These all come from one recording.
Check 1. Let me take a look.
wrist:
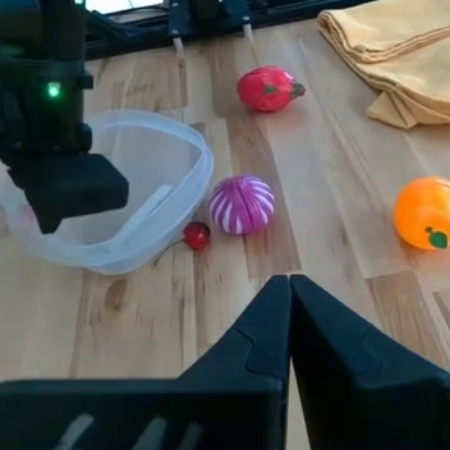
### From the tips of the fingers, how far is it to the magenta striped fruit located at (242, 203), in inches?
Around 9.6 inches to the magenta striped fruit located at (242, 203).

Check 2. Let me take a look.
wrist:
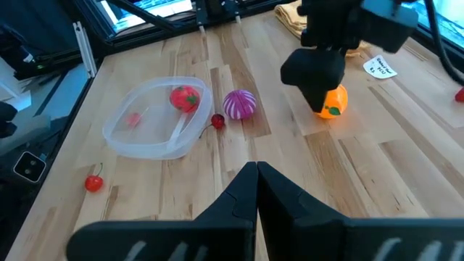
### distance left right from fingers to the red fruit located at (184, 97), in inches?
4.1 inches to the left to line up with the red fruit located at (184, 97).

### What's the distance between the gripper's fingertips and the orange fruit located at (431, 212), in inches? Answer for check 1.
Close to 9.2 inches.

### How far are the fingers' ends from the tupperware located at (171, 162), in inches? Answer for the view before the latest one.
approx 9.2 inches

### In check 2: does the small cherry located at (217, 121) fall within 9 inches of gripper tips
nope

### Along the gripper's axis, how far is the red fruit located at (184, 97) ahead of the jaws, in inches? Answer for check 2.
Something like 12.6 inches.

